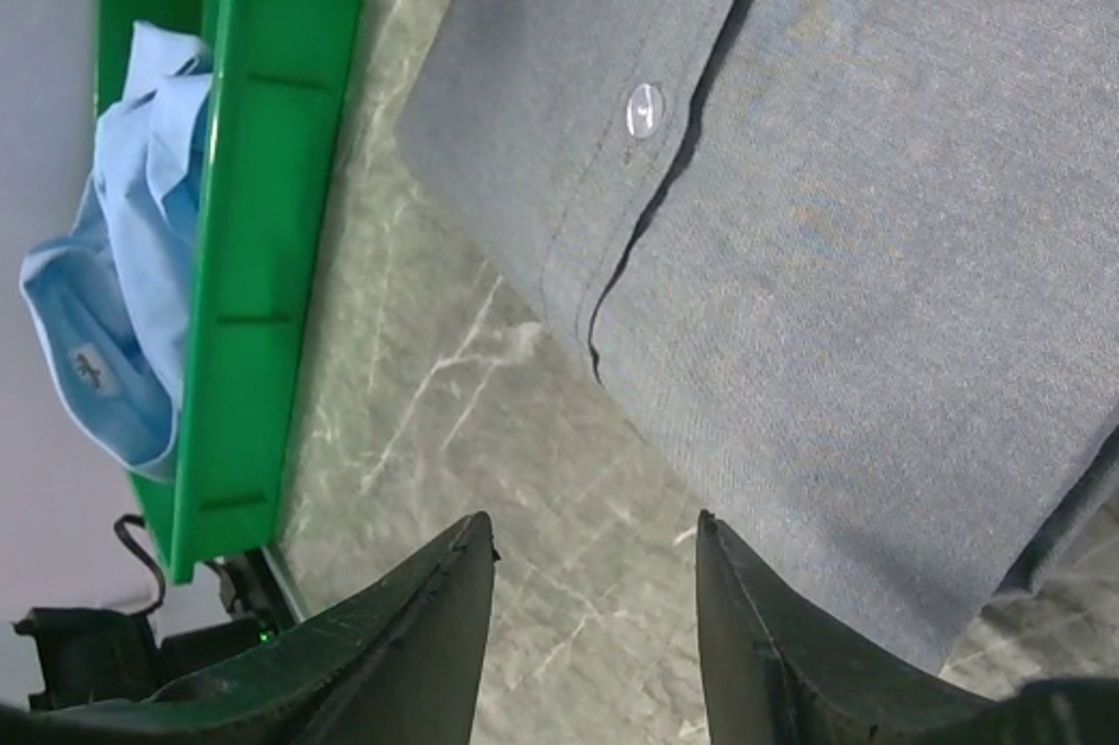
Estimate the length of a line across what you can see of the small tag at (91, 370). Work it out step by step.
Actual span ≈ 3.1 cm
Endpoints: (79, 349), (106, 395)
Span in pixels = √((106 − 79)² + (395 − 349)²) = 53 px
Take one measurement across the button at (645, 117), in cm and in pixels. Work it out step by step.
Actual span ≈ 1.2 cm
Endpoints: (645, 84), (645, 138)
Span in pixels = 138 − 84 = 54 px
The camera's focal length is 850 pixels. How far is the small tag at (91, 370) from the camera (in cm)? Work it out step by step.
Depth = focal length × actual span / span in pixels = 850 × 3.1 / 53 = 49.7 cm
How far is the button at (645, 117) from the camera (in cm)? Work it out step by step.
Depth = focal length × actual span / span in pixels = 850 × 1.2 / 54 = 18.9 cm
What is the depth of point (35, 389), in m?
0.642
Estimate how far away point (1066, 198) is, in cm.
13.6
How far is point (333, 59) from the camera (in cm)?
39.0
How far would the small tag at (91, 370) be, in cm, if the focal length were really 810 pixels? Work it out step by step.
Depth = focal length × actual span / span in pixels = 810 × 3.1 / 53 = 47.4 cm
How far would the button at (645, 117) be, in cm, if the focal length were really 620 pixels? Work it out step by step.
Depth = focal length × actual span / span in pixels = 620 × 1.2 / 54 = 13.8 cm
